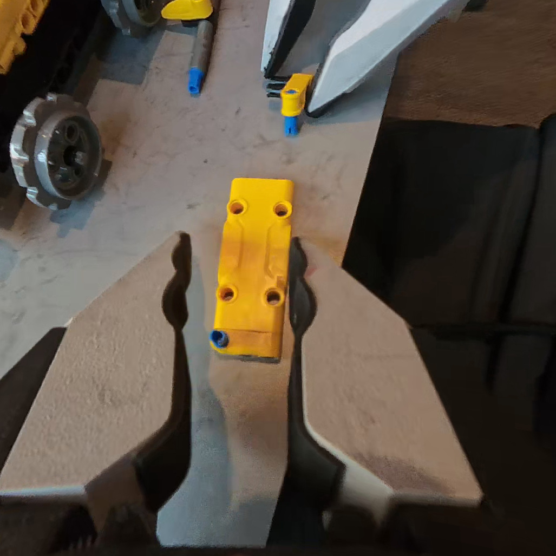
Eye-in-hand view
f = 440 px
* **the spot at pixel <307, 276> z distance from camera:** 11 centimeters
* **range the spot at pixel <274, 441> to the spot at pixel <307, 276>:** 6 centimeters
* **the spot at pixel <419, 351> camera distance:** 9 centimeters
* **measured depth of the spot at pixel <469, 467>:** 7 centimeters
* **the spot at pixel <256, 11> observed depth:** 19 centimeters
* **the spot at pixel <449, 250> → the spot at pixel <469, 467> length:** 22 centimeters
